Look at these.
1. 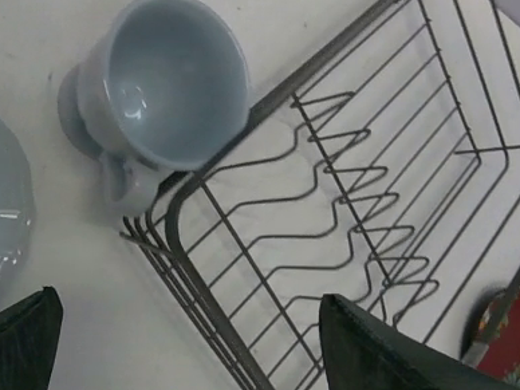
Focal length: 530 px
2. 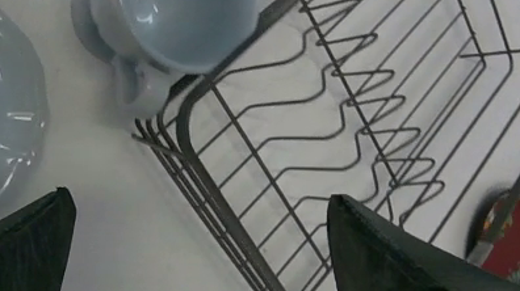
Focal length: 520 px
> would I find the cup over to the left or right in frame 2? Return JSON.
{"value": "left"}
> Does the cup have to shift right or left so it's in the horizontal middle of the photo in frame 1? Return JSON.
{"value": "right"}
